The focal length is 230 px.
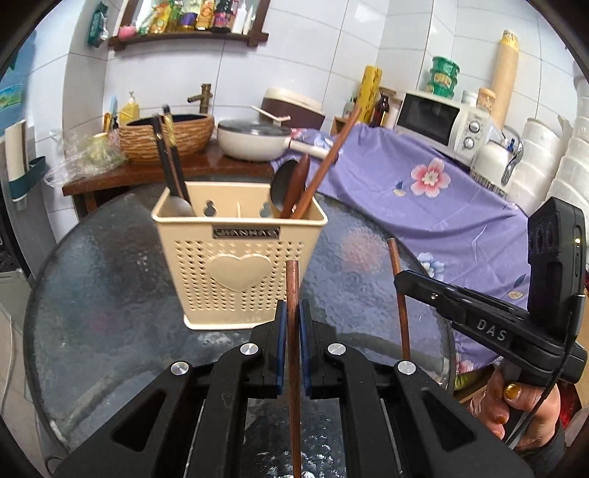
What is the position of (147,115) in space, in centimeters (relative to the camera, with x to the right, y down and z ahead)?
(-70.7, -63.4, 77.5)

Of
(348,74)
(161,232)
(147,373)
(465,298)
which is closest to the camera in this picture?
(465,298)

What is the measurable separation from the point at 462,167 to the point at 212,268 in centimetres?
90.5

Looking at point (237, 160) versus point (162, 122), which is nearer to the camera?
point (162, 122)

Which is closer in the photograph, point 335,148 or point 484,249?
point 335,148

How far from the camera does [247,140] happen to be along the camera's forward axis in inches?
26.72

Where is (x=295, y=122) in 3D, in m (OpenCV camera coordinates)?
(0.004, -0.546, 0.885)

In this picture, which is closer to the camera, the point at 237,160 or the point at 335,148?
the point at 335,148

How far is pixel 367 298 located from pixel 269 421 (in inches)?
9.40

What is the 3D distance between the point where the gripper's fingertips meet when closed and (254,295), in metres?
0.106

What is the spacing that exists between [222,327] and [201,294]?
0.062 m

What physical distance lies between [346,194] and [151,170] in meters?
0.662

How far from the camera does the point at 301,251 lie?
0.199 m

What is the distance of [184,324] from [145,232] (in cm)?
22.8

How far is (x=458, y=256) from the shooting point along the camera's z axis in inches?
22.15

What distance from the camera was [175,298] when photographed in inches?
10.67

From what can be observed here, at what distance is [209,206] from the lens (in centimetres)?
22.0

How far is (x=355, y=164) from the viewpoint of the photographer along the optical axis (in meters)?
0.796

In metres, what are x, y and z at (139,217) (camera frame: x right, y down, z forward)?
(-0.330, -0.063, 0.396)

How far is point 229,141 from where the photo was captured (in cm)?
69.3

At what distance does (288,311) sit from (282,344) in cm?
3.4

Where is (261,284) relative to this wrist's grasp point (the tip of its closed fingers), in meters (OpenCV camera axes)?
(-0.031, 0.002, 0.086)

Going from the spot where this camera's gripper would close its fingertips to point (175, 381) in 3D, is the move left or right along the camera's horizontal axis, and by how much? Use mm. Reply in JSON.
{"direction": "left", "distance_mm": 38}

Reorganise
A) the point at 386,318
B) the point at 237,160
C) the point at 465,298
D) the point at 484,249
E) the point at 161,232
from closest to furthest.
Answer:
1. the point at 465,298
2. the point at 161,232
3. the point at 386,318
4. the point at 484,249
5. the point at 237,160

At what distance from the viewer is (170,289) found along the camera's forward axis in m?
0.281

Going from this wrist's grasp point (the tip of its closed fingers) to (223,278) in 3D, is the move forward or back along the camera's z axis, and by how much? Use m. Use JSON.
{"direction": "forward", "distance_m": 0.067}

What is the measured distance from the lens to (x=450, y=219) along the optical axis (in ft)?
1.935
